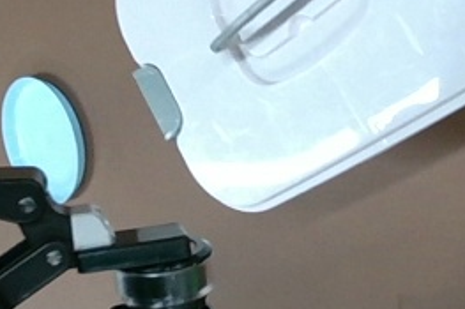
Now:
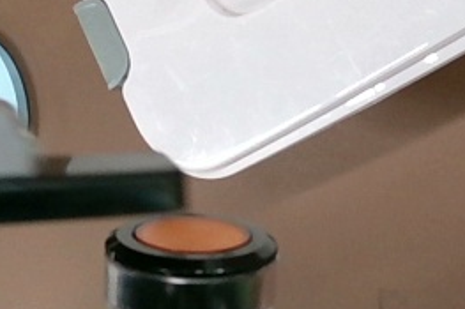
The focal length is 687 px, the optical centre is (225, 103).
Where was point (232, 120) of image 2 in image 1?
[268, 166]
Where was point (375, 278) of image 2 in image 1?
[394, 285]
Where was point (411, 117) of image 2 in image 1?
[417, 150]
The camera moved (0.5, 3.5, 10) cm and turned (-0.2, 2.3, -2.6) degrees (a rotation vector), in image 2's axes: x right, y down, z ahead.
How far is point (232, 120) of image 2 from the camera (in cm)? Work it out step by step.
In image 1: (268, 166)
Lens distortion: small
Corrected for the turn = (268, 166) rotated by (0.2, -2.3, 2.6) degrees = (238, 165)
Parallax in y = 165 - 120 = 45 px
Pixels from centre = 165 - 103 = 62 px
Depth = (focal length × move down - pixels from centre × move ahead) / parallax = (687 × 3.5 - 62 × 10) / 45 = (2404.5 - 620) / 45 = 1784.5 / 45 = 39.7 cm
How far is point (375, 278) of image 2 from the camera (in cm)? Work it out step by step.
In image 1: (394, 285)
Lens distortion: small
Corrected for the turn = (394, 285) rotated by (0.2, -2.3, 2.6) degrees = (357, 288)
Parallax in x = 357 - 375 = -18 px
Pixels from centre = 357 - 225 = 132 px
Depth = (focal length × move right - pixels from centre × move ahead) / parallax = (687 × 0.5 - 132 × 10) / (-18) = (343.5 - 1320) / (-18) = -976.5 / (-18) = 54.2 cm
